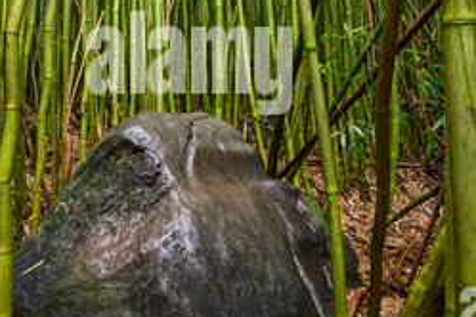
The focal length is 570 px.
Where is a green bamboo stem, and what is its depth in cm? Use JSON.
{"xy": [408, 316], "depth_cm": 147.4}
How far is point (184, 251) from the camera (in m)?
1.717
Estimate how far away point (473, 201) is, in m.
0.828
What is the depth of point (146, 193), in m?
1.892
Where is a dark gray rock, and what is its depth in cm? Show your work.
Location: (174, 275)
Endpoints: (18, 256), (354, 283)
Size in pixels = √((354 − 18)² + (283 − 256)²) = 337 px
Physical size ≈ 105.3 cm
Distance = focal length × physical size ÷ size in pixels = 570 × 105.3 ÷ 337 = 178.1 cm
